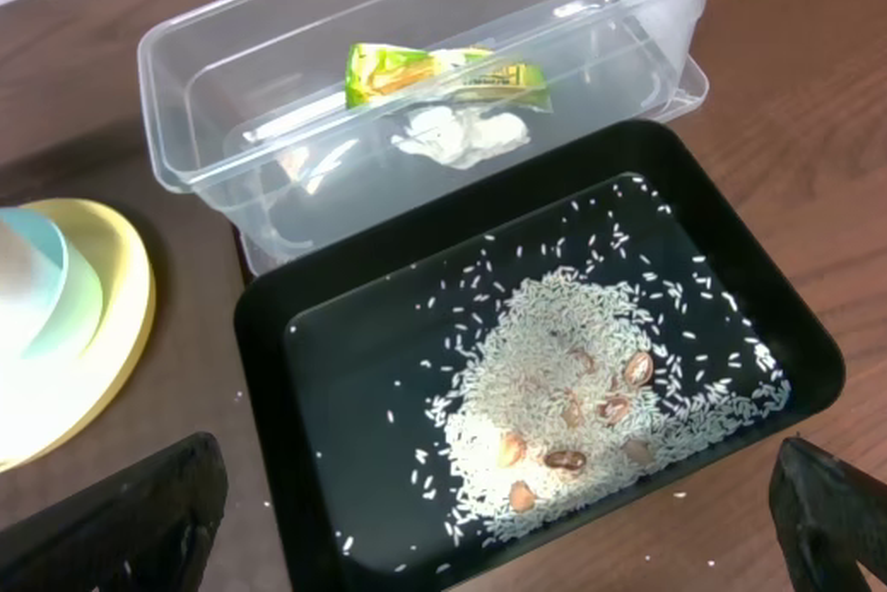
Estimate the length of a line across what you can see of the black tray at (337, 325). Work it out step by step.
Real span: about 27.2 cm
Edges: (267, 469), (764, 253)
Span in the image = sqrt((764 - 267)^2 + (469 - 253)^2) = 542 px
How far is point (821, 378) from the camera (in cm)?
26.5
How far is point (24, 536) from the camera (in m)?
0.061
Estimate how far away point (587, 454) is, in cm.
28.0
